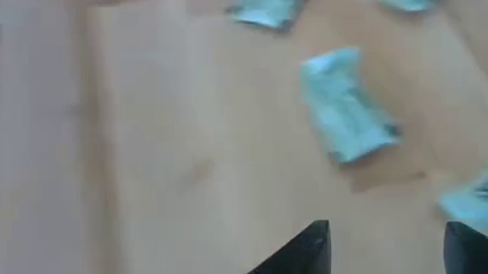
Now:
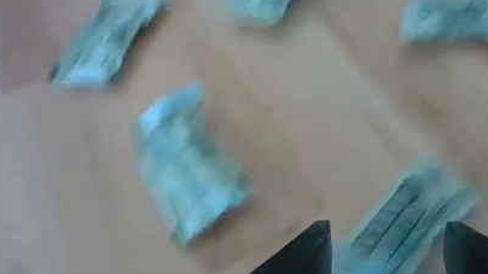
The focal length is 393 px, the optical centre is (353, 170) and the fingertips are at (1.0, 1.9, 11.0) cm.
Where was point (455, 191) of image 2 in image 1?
out of view
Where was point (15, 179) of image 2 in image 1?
[204, 88]
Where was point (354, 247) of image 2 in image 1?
[471, 194]
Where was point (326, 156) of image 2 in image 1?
[449, 127]
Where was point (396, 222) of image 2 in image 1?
out of view
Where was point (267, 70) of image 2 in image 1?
[404, 49]
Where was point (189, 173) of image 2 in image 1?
[348, 113]
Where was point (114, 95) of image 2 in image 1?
[281, 39]
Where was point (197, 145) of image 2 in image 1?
[357, 96]
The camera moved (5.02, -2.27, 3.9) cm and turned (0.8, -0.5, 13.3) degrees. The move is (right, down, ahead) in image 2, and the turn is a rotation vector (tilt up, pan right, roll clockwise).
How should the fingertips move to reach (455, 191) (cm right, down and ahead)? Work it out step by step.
Same point in image 1: out of view, so can't triangulate
Depth ≈ 13.0 cm
Right of the camera = (x - centre x) * depth / focal length = (455 - 353) * 13.0 / 393 = 3.4 cm
Down from the camera = (y - centre y) * depth / focal length = (191 - 170) * 13.0 / 393 = 0.7 cm
From the fingertips = (right, down, depth) - fingertips = (3.4, 0.7, 13.0) - (1.0, 1.9, 11.0) = (2.4, -1.2, 2.0) cm
Would closing now pinch that exact spot? no
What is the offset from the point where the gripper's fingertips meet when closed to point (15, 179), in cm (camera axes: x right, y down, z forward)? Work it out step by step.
Same point in image 1: (204, 88)
Lens distortion: small
Without the rotation = (204, 88) rotated by (-0.8, 0.5, -13.3) degrees = (194, 130)
Shift in x = 194 - 15 = 179 px
Pixels from centre = 194 - 353 = -159 px
Depth = (focal length * move right - pixels from centre * move ahead) / shift = (393 * 5.02 - (-159) * 3.9) / 179 = (1972.86 - (-620.1)) / 179 = 2592.96 / 179 = 14.5 cm
Right of the camera ≈ -12.7 cm
Down from the camera ≈ 0.3 cm
From the fingertips = (right, down, depth) - fingertips = (-12.7, 0.3, 14.5) - (1.0, 1.9, 11.0) = (-13.7, -1.6, 3.5) cm
Would closing now pinch that exact spot? no
